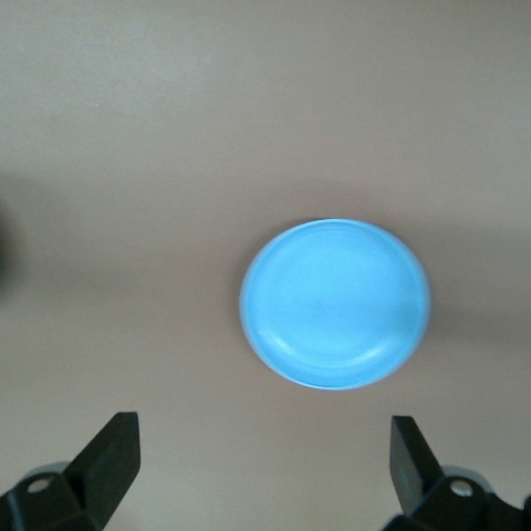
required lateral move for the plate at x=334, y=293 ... Right
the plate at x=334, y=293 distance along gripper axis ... 311 millimeters
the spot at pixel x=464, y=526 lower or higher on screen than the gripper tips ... Lower
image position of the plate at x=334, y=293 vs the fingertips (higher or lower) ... Higher
